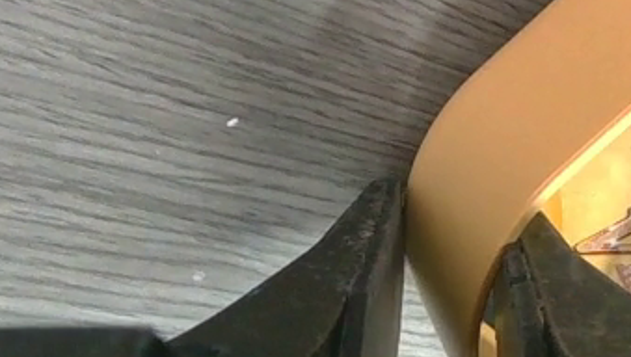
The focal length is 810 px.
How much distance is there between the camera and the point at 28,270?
0.464 feet

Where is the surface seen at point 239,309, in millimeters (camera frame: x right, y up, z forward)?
(-8, -14, 93)

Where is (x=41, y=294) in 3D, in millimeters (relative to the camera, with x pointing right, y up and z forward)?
(-44, -19, 144)

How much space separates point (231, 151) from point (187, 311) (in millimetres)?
32

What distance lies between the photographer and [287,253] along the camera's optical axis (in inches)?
6.05

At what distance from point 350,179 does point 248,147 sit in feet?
0.067

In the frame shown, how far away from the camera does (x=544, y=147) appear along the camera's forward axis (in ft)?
0.369

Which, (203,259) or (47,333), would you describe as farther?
(203,259)

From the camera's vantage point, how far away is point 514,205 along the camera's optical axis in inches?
4.41

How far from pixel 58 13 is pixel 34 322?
0.176 feet

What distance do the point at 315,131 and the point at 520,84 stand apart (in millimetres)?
38

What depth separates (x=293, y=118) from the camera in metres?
0.141

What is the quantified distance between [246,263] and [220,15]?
0.047 metres

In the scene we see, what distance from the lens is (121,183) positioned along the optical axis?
13.8 centimetres

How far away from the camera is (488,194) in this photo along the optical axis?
11.8cm

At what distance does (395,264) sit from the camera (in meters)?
0.136

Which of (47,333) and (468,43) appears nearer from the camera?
(47,333)

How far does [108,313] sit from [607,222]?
0.308 ft

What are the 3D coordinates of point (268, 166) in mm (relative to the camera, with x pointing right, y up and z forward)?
(-7, 2, 144)

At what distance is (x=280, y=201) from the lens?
0.148 m
